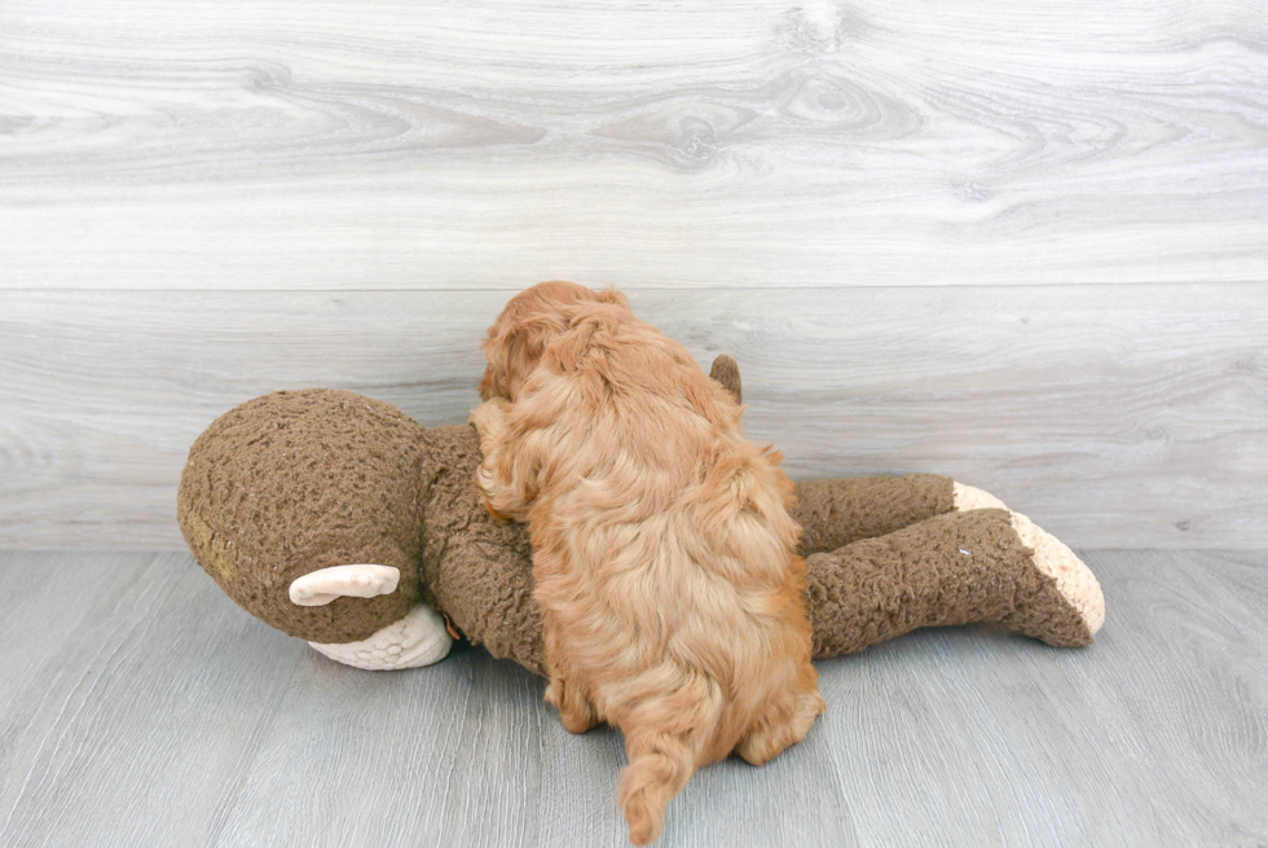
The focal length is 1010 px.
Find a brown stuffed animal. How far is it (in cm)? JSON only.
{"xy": [436, 545], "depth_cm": 63.3}
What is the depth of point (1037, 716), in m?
0.634
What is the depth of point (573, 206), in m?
0.717
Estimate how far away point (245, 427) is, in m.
0.623
